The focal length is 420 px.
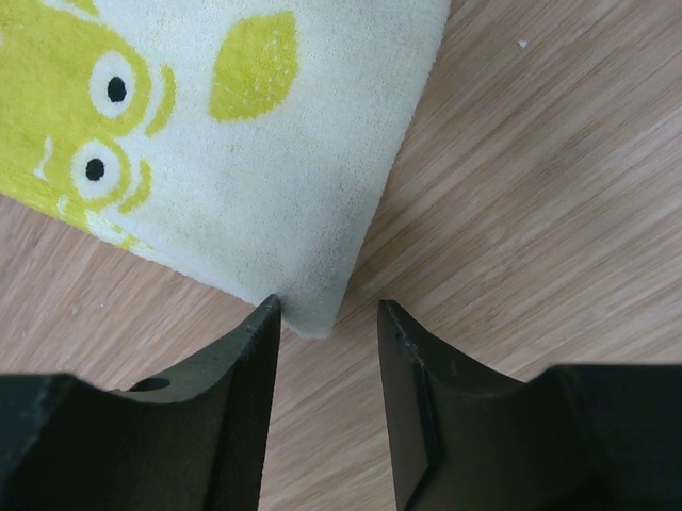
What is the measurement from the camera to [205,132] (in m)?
0.145

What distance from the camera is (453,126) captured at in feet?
0.427

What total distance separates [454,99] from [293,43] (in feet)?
0.171

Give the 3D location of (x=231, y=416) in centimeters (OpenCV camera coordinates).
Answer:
(-1.9, 2.8, 7.4)

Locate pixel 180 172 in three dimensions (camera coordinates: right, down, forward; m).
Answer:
(-0.059, -0.031, 0.153)

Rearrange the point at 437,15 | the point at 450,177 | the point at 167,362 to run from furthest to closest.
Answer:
1. the point at 167,362
2. the point at 450,177
3. the point at 437,15

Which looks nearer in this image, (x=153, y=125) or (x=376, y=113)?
(x=376, y=113)

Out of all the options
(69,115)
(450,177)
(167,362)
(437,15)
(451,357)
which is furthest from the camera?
(167,362)

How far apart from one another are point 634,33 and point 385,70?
0.066 m

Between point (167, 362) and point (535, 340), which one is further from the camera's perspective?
point (167, 362)

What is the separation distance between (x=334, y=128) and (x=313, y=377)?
0.324 ft

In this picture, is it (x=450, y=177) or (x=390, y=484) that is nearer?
(x=450, y=177)

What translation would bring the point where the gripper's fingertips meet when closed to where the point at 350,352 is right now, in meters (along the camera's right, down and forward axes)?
(0.006, 0.019, 0.013)

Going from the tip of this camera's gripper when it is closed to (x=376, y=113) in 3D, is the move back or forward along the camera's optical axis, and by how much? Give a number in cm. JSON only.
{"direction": "back", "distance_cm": 2.3}

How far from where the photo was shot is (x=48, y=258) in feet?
0.687

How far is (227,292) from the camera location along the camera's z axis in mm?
164

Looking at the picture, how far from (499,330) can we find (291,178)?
0.284 feet

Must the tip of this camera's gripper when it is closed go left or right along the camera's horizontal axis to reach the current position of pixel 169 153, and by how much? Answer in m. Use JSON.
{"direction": "left", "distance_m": 0.060}

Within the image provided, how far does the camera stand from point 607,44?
0.367 ft

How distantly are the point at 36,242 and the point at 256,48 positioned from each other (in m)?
0.161

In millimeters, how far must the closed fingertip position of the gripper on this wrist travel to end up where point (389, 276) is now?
23

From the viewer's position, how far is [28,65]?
0.163 meters

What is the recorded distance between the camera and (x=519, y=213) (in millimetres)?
130

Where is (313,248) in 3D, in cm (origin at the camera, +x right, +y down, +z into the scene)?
(-1.0, -0.3, 14.4)

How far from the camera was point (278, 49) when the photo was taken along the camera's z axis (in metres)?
0.129

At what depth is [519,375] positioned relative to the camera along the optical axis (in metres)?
0.142

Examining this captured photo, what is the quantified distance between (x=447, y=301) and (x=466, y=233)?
0.025 m
